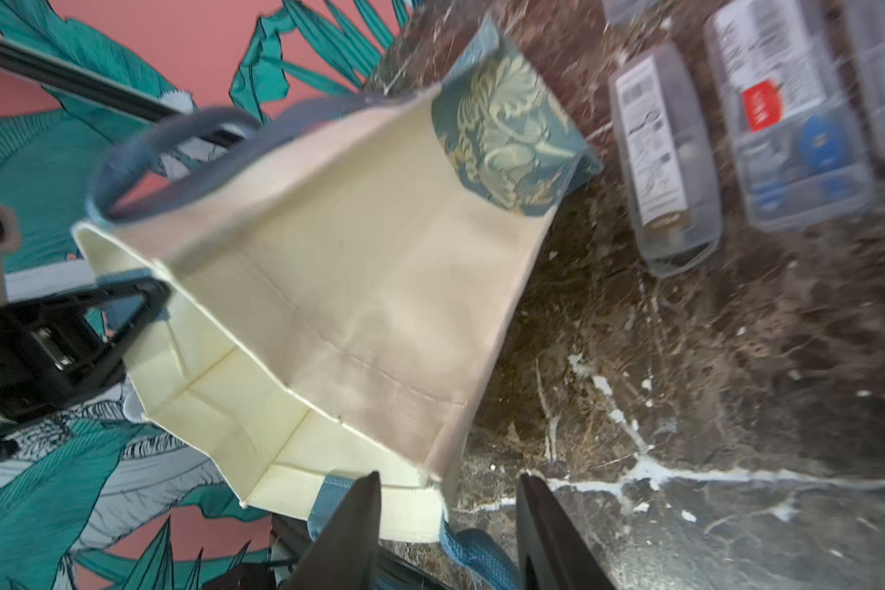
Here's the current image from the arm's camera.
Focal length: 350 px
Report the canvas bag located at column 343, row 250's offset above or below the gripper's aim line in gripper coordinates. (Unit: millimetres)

Up 29 mm

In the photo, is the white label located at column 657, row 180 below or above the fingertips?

Above

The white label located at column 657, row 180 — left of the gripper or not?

No

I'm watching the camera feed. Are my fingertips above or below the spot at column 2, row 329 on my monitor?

Below

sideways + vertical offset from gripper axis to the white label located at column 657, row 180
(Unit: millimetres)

Right 125 mm / up 47 mm

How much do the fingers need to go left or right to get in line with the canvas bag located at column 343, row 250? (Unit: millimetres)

Left 48 mm

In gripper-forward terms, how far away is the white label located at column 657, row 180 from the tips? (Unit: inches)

6.0 in

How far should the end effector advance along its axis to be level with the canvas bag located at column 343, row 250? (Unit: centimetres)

8.9 cm

